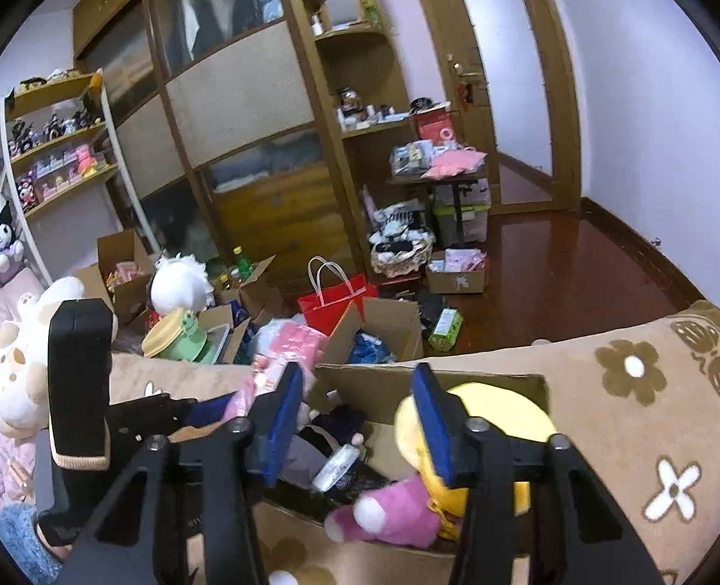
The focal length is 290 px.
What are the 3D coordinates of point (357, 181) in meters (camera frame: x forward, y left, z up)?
(1.180, 0.011, 0.478)

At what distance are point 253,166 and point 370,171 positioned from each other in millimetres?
548

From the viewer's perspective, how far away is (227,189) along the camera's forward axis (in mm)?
1247

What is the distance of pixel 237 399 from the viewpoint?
171mm

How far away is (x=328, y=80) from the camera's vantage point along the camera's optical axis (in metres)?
1.046

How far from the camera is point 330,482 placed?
208 millimetres

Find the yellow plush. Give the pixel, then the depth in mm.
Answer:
(500, 406), 133 mm

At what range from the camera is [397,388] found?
0.833ft

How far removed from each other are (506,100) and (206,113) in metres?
1.620

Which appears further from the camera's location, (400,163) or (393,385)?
(400,163)

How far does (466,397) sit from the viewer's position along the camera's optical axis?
0.142m

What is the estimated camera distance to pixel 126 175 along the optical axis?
104.8cm

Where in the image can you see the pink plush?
(397,504)

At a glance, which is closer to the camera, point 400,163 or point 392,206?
point 400,163

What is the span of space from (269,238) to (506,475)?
146.2 centimetres

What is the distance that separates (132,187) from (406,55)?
1.643m

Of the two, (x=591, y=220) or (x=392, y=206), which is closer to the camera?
(x=392, y=206)

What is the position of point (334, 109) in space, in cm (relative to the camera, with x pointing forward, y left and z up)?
(93.7, 9.7, 69.4)

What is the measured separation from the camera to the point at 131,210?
4.176 feet
